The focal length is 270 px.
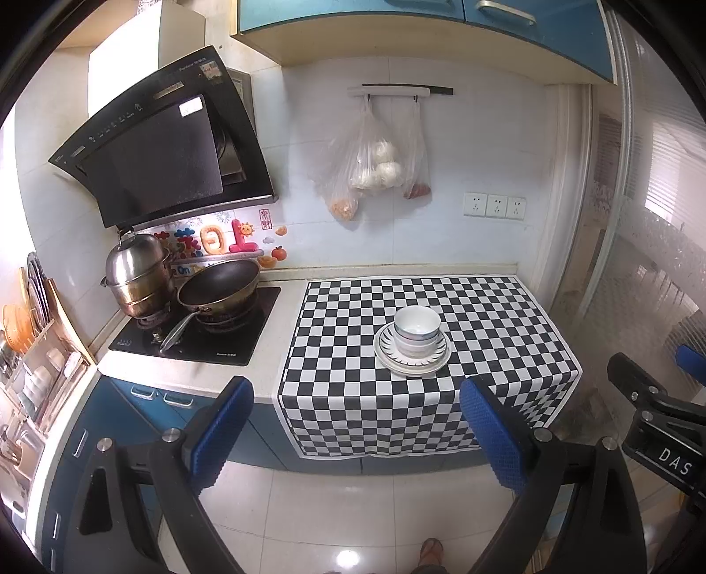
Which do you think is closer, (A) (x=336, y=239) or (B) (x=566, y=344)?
(B) (x=566, y=344)

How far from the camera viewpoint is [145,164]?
1.826ft

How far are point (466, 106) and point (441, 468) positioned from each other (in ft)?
4.625

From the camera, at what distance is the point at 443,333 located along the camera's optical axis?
27.68 inches

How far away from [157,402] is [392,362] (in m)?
0.795

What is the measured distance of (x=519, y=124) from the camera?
0.654 m

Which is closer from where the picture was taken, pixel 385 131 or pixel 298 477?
pixel 385 131

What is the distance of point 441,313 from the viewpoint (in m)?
0.837

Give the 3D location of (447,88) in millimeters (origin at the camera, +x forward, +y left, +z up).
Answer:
(615, -286, 656)

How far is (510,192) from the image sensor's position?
808 mm

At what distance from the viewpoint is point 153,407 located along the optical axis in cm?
72.1

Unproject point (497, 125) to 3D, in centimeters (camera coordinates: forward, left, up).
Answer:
(67.0, -47.2, 58.0)

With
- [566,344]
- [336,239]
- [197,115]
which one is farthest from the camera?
[336,239]

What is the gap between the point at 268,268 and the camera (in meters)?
1.041

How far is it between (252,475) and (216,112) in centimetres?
145.0

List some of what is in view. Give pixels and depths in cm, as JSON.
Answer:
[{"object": "plates", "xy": [413, 365], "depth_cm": 63.1}, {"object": "checkered cloth", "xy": [507, 336], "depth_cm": 72.6}]

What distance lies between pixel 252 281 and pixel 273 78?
663 mm

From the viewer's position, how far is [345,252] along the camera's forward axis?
0.996 metres
